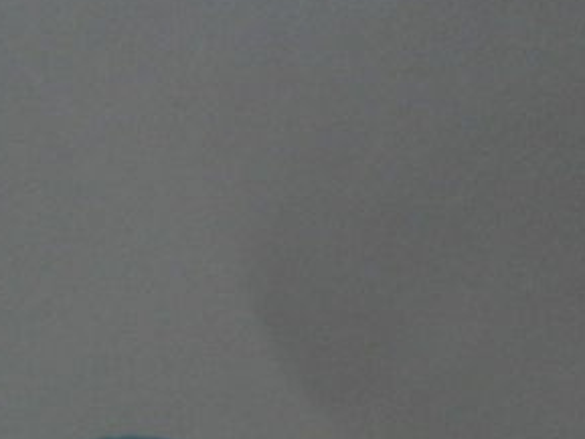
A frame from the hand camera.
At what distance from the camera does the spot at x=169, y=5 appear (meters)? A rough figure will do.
~0.26 m
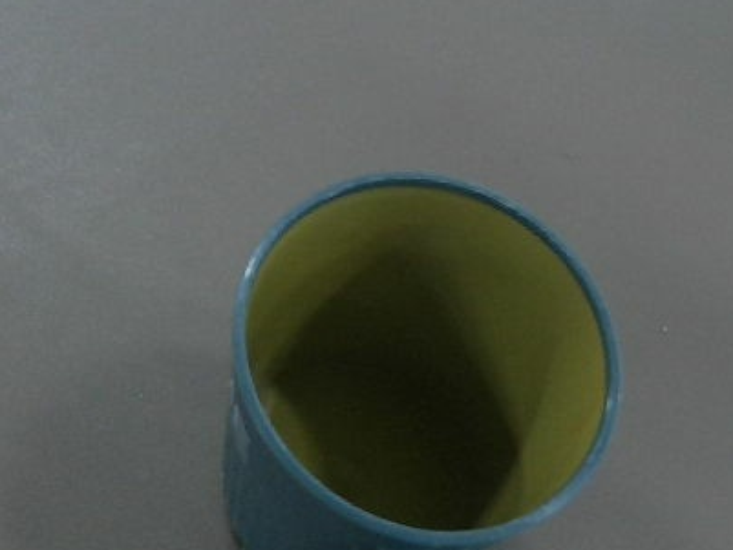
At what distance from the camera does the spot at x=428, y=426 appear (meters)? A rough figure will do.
~0.26 m
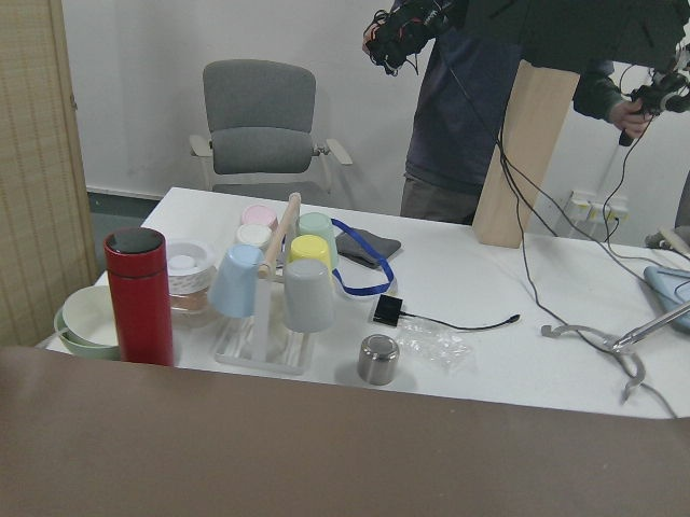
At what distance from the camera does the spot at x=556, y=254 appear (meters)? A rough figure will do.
~1.17 m
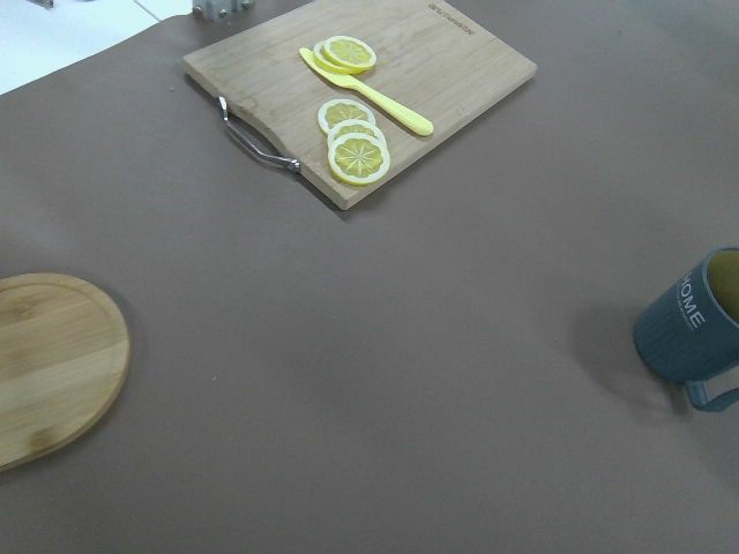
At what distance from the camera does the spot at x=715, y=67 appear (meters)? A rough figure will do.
~0.73 m
